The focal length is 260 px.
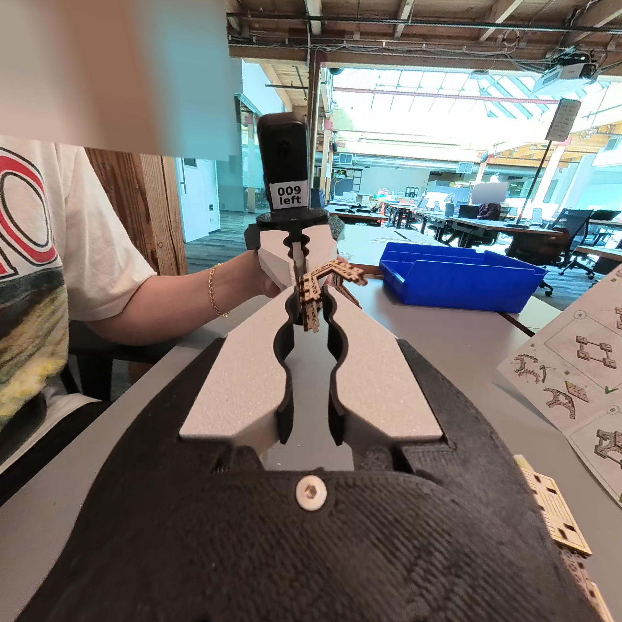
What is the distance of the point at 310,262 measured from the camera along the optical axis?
170 mm

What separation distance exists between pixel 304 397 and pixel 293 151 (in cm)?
24.6

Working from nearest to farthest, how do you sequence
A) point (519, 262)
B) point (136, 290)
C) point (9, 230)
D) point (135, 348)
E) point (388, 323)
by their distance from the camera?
1. point (9, 230)
2. point (136, 290)
3. point (135, 348)
4. point (388, 323)
5. point (519, 262)

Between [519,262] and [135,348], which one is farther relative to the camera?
[519,262]

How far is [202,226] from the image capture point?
187.20 inches

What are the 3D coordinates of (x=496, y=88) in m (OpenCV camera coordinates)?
(3.497, -4.194, 4.921)

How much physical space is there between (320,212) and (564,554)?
0.295 m

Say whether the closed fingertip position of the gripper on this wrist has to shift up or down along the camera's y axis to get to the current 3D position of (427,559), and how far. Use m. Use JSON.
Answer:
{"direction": "down", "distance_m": 0.054}

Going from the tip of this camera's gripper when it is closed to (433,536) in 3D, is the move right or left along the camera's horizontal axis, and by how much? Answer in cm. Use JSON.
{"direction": "right", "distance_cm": 2.1}

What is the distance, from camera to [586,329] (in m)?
0.277

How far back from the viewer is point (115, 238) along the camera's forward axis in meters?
0.328

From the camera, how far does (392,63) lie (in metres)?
4.199

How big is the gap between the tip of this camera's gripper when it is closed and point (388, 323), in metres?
0.362

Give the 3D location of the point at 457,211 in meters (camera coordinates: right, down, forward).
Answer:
(2.519, -1.712, 4.484)

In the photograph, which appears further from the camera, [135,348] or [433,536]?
[135,348]

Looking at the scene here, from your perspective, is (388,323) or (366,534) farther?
(388,323)

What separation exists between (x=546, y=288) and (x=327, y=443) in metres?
4.513

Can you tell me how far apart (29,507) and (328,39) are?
19.291ft

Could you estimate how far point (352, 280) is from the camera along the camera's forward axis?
0.139 meters

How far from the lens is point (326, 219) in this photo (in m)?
0.248

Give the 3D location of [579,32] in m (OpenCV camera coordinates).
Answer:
(3.779, -3.930, 3.679)

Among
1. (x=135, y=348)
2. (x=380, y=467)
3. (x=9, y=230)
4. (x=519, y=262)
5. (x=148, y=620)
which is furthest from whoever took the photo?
(x=519, y=262)

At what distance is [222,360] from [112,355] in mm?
423

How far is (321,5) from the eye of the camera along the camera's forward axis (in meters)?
3.818

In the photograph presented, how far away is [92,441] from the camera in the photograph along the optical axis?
8.70 inches

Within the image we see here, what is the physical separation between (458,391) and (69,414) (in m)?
0.417

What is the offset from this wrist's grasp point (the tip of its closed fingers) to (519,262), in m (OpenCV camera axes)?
(0.484, -0.098, 0.453)
